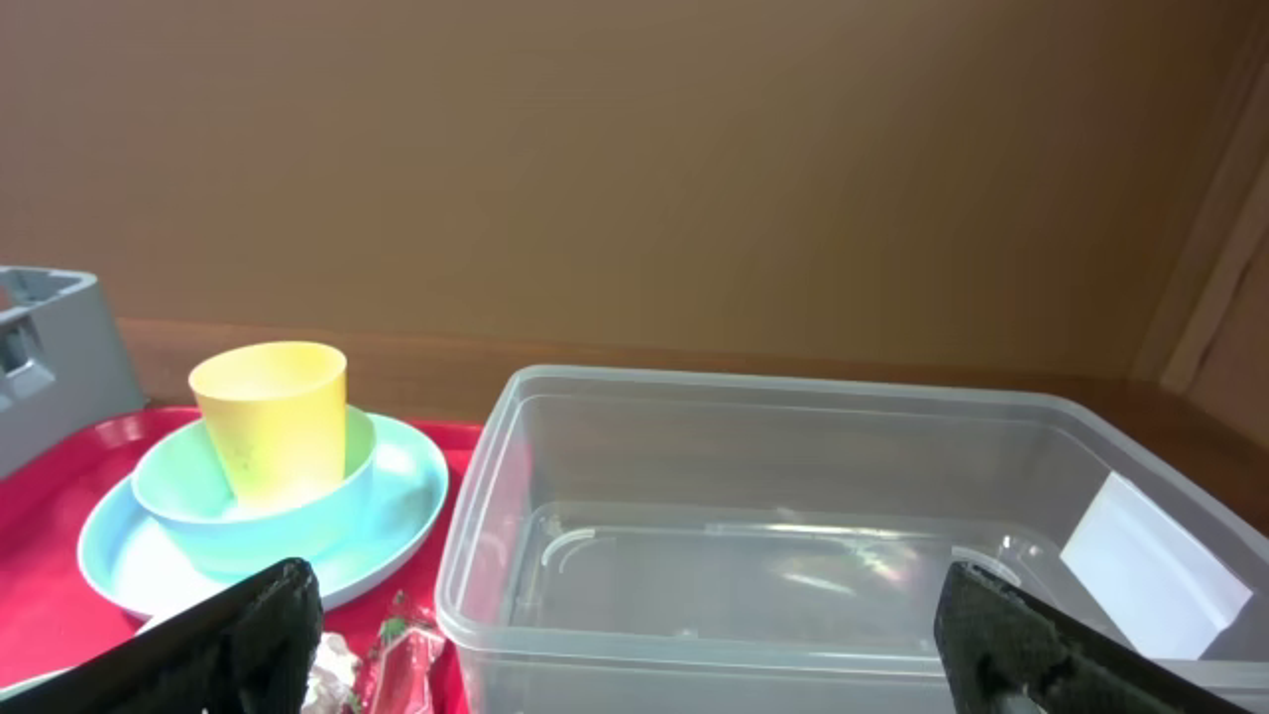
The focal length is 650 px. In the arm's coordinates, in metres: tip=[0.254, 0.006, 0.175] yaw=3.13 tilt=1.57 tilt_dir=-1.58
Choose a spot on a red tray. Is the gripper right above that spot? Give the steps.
Red tray: at (64, 625)
Spot straight below the gripper: below the image
Error right in the image ≈ -0.253 m
Error up in the image ≈ 0.143 m
Image right, in the arm's axes = (cos(yaw), sin(yaw)) = (cos(3.13), sin(3.13)) = (-1.000, 0.012)
Image up, in the arm's axes = (-sin(yaw), cos(yaw)) = (-0.012, -1.000)
Move = error right × image right + error up × image up = -0.253 × (-1.000, 0.012) + 0.143 × (-0.012, -1.000) = (0.251, -0.146) m
Target = tip + move = (0.254, 0.006) + (0.251, -0.146) = (0.505, -0.140) m
Length of the move = √(0.251² + (-0.146)²) = 0.290 m
Lined up (within 0.02 m)? 0.290 ≥ 0.02, so no
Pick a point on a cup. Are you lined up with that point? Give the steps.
Cup: at (270, 387)
Spot straight below the gripper: below the image
Error right in the image ≈ -0.188 m
Error up in the image ≈ 0.230 m
Image right, in the arm's axes = (cos(yaw), sin(yaw)) = (cos(3.13), sin(3.13)) = (-1.000, 0.012)
Image up, in the arm's axes = (-sin(yaw), cos(yaw)) = (-0.012, -1.000)
Move = error right × image right + error up × image up = -0.188 × (-1.000, 0.012) + 0.230 × (-0.012, -1.000) = (0.185, -0.232) m
Target = tip + move = (0.254, 0.006) + (0.185, -0.232) = (0.439, -0.226) m
Length of the move = √(0.185² + (-0.232)²) = 0.297 m
Lined up (within 0.02 m)? 0.297 ≥ 0.02, so no
